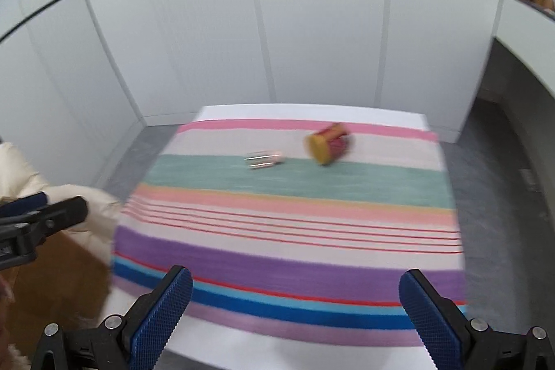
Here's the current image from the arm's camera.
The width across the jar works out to 3.1 inches.
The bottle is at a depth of 17.7 inches.
